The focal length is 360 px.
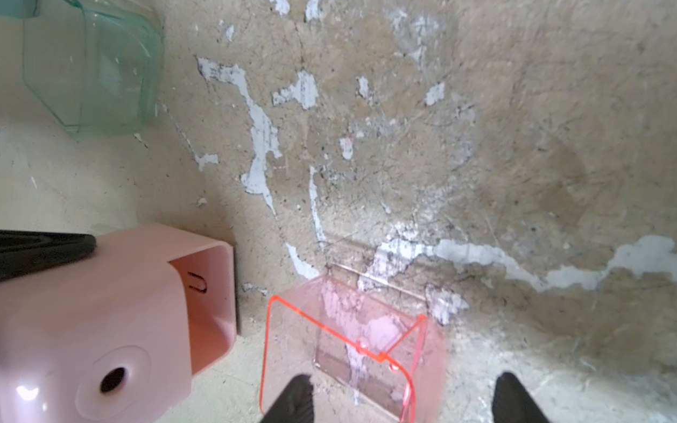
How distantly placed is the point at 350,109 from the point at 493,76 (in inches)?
2.07

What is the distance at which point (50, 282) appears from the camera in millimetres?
142

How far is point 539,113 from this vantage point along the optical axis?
0.097 metres

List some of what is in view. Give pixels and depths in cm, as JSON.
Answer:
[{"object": "tray", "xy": [361, 342], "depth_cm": 15.4}, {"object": "sharpener", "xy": [70, 342], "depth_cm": 12.6}, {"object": "tabletop", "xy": [612, 90], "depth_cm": 8.6}]

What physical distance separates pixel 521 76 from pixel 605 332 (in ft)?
0.249

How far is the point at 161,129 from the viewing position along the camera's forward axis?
0.658 ft

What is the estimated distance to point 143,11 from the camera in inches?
7.48

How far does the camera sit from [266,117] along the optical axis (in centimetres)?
15.9

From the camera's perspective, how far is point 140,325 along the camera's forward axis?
0.140 metres

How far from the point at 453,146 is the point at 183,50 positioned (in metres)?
0.136

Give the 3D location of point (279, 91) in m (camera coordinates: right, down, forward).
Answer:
(-0.023, -0.046, 0.152)

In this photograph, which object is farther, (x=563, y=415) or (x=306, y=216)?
(x=306, y=216)

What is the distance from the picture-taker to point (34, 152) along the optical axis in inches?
11.21

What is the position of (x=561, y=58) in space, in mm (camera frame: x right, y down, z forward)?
(63, -40, 91)

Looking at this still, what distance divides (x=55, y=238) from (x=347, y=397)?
0.132 m

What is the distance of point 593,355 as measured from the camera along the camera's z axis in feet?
0.337

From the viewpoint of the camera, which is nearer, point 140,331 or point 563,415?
point 563,415

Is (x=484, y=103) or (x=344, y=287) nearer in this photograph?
(x=484, y=103)
